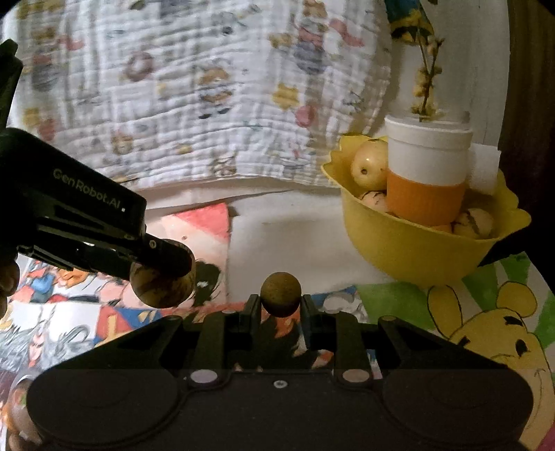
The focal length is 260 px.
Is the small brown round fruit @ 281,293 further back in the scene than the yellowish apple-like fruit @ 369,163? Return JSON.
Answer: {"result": false}
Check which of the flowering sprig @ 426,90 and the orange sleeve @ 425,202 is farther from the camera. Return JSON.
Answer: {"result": "orange sleeve"}
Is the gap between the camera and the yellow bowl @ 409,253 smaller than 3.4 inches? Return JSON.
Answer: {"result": false}
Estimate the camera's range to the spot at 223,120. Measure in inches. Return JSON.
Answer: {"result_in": 10.0}
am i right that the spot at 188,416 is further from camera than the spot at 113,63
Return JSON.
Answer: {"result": false}
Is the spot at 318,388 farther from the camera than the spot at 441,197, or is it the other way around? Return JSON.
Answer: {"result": "spot at 441,197"}
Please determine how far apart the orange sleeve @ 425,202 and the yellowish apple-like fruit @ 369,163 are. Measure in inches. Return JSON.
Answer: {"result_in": 3.1}
